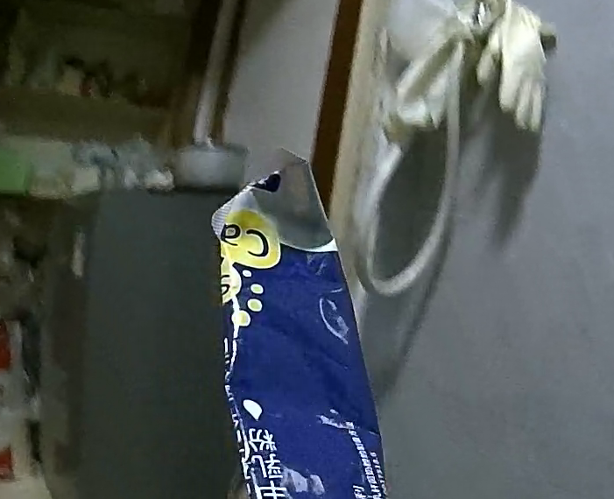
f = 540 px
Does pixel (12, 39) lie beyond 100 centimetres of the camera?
yes
